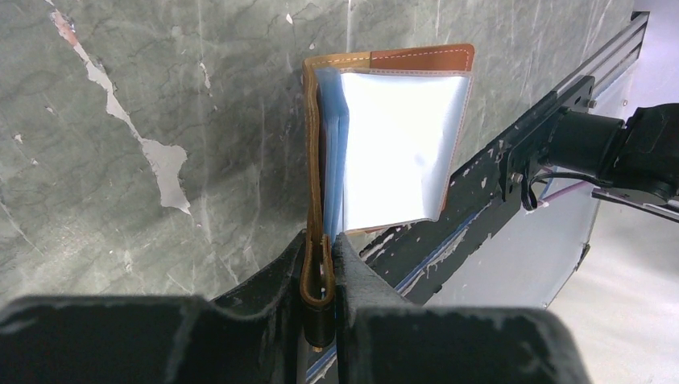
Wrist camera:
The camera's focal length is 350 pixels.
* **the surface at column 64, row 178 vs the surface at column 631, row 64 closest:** surface at column 64, row 178
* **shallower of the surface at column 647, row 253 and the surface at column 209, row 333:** surface at column 209, row 333
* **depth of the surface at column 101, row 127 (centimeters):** 13.1
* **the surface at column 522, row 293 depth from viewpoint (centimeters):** 59.0
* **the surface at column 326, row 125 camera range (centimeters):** 12.7
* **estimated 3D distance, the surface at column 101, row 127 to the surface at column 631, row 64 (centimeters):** 69.6
